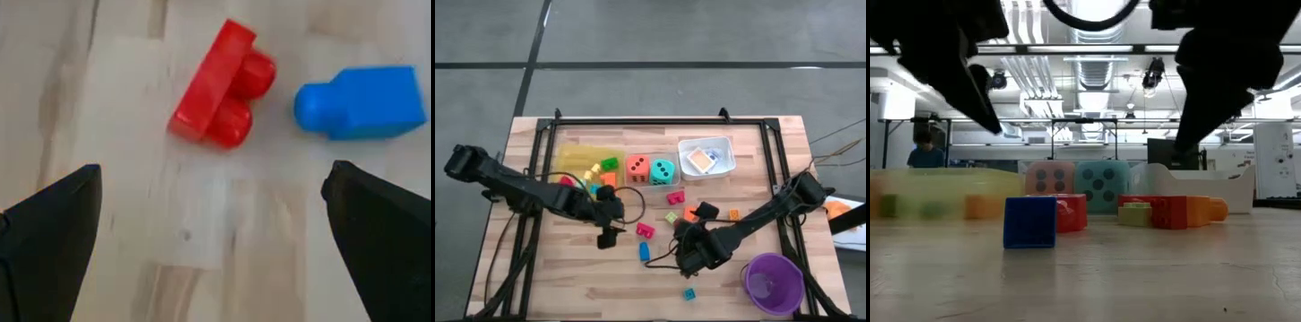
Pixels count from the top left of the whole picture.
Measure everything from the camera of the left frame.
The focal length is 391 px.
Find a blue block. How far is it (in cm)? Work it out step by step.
Position in the image: (364, 105)
Opposite edges: (292, 107), (422, 100)
Size in the image = sqrt((422 - 292)^2 + (107 - 100)^2) = 130 px
True size: about 6.4 cm
Distance = focal length * true size / size in the image = 391 * 6.4 / 130 = 19.2 cm
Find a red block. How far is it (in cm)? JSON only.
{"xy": [219, 88], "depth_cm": 19.7}
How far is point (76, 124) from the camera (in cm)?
22.3
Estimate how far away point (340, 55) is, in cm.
23.8
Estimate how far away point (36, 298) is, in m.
0.07
